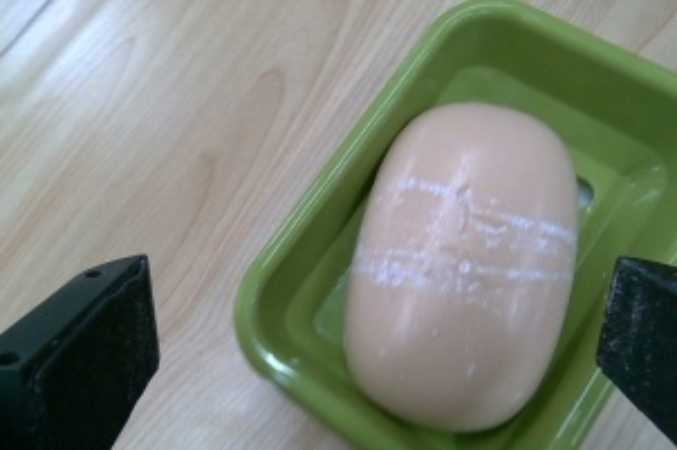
- If you cut the picture in two and binned the half without the soap, which half, left or right, did you bin?
- left
- Which vertical edge of the picture, right or left, is nearest to the soap?
- right
